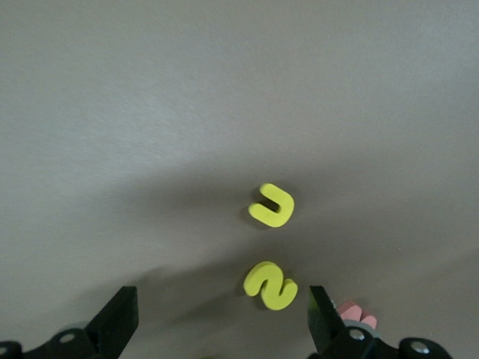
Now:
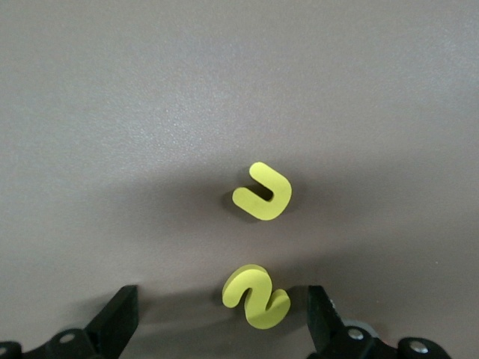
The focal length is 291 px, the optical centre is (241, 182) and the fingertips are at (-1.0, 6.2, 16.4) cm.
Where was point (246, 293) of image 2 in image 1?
[263, 284]
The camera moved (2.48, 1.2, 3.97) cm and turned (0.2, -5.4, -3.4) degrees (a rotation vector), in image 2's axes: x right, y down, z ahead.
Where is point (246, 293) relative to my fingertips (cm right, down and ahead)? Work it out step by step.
Match in image 1: (263, 284)
Lens distortion: small
With the camera's turn undone = (263, 284) rotated by (-0.2, 5.4, 3.4) degrees = (285, 288)
Parallax in x = 285 − 246 = 39 px
Pixels from centre = 285 − 241 = 44 px
Depth = (focal length × move right − pixels from centre × move ahead) / parallax = (291 × 2.48 − 44 × 3.97) / 39 = (721.68 − 174.68) / 39 = 547 / 39 = 14.0 cm
Right of the camera = (x − centre x) × depth / focal length = (246 − 241) × 14.0 / 291 = 0.2 cm
Down from the camera = (y − centre y) × depth / focal length = (293 − 182) × 14.0 / 291 = 5.3 cm
Offset = (right, down, depth) − fingertips = (0.2, 5.3, 14.0) − (-1.0, 6.2, 16.4) = (1.2, -0.9, -2.4) cm
Between the fingers? maybe
